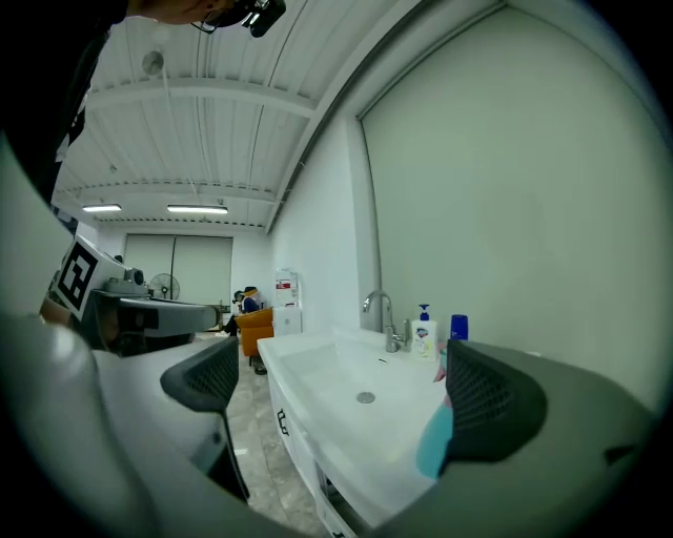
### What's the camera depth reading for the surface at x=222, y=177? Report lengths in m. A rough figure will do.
2.0 m

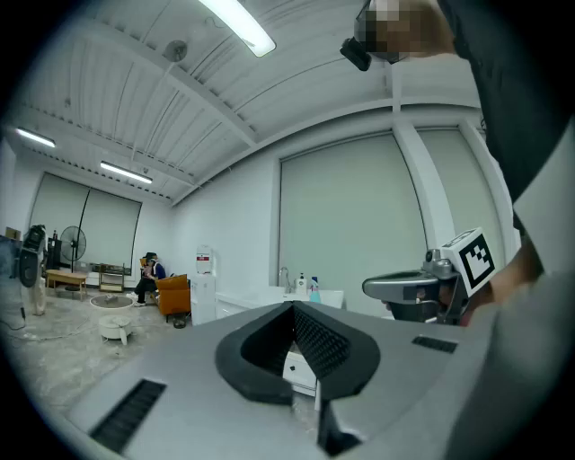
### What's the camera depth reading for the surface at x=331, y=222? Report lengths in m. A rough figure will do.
1.4 m

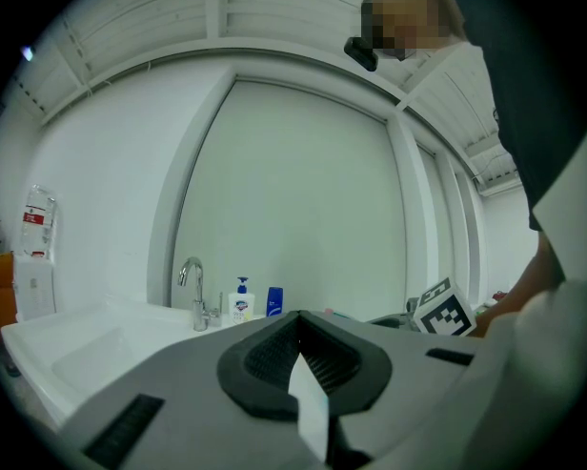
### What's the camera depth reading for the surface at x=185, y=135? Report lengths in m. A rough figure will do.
0.5 m

